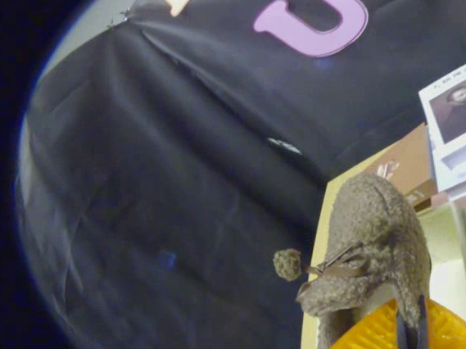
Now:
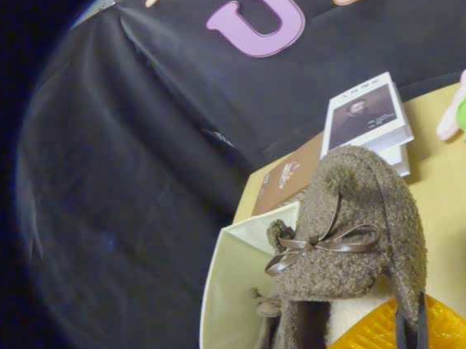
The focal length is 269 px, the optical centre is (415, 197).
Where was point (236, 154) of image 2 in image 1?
[307, 163]
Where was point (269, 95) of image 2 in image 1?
[340, 96]
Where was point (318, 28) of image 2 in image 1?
[383, 20]
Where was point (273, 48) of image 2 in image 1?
[337, 45]
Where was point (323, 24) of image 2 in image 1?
[389, 16]
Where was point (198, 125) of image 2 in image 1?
[260, 136]
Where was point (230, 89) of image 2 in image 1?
[293, 94]
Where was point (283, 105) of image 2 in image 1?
[357, 105]
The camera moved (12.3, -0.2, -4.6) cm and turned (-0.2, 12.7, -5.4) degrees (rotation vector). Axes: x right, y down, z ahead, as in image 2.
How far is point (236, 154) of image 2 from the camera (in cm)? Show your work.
In image 1: (307, 163)
Lens distortion: too large to triangulate
Depth by eye ≈ 89.9 cm
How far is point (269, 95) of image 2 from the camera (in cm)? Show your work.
In image 1: (340, 96)
Lens distortion: too large to triangulate
Depth by eye ≈ 74.2 cm
